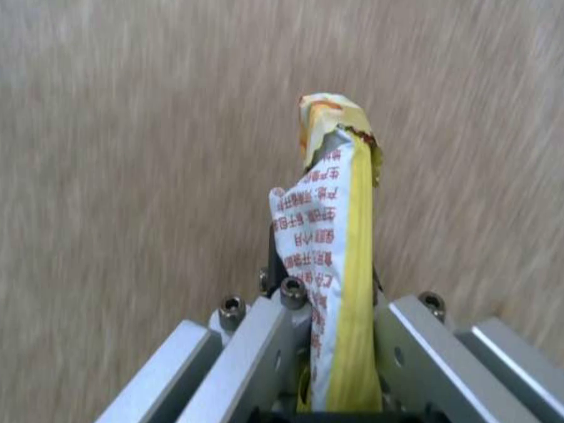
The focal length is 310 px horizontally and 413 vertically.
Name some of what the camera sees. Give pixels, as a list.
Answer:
- yellow-and-white printed wrapper (331, 251)

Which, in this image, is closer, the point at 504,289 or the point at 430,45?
the point at 504,289

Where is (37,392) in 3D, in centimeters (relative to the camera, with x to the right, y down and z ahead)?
(-10.4, 5.8, 12.7)

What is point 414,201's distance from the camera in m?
0.144

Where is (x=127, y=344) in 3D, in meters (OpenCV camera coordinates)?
(-0.067, 0.043, 0.131)

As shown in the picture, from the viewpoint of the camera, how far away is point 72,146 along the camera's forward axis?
16.5 centimetres

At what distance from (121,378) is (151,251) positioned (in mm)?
42

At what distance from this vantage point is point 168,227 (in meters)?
0.148

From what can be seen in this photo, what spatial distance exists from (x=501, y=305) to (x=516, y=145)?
0.062 meters

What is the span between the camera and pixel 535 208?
13.9cm

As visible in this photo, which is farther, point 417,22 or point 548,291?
point 417,22

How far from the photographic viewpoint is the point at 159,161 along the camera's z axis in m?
0.160

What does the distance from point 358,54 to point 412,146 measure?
5.1cm

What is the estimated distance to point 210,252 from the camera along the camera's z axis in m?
0.143

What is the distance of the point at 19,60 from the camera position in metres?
0.186

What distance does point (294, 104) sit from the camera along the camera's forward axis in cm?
16.5

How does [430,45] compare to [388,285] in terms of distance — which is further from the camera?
[430,45]

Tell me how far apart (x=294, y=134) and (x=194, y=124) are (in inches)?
2.14
